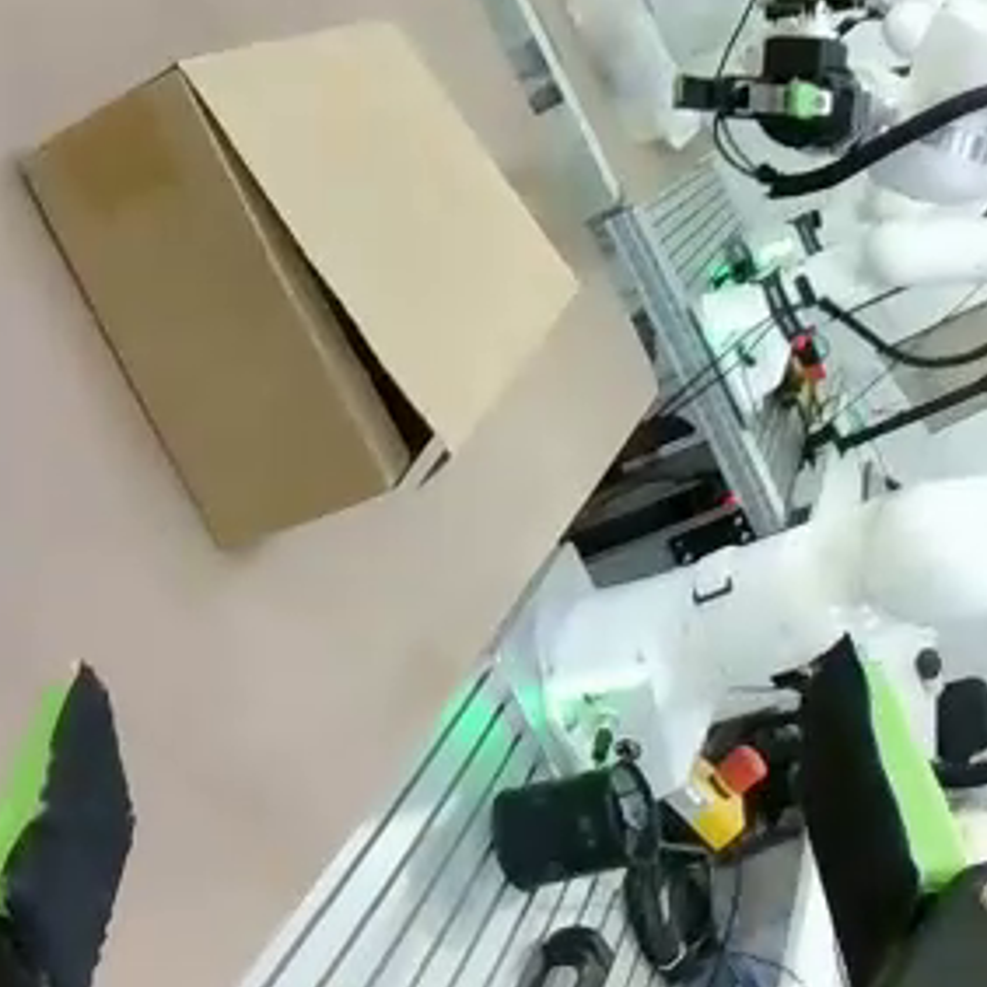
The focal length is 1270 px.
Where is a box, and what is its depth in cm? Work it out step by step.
Pixel: (320, 278)
Endpoints: (206, 58), (429, 474)
Apparent size = √((429 - 206)² + (474 - 58)²) = 472 px
Physical size ≈ 18.3 cm
Depth = focal length × physical size / apparent size = 1270 × 18.3 / 472 = 49.2 cm
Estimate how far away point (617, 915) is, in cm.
97.9
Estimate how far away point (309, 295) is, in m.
0.474
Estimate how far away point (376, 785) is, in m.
0.537
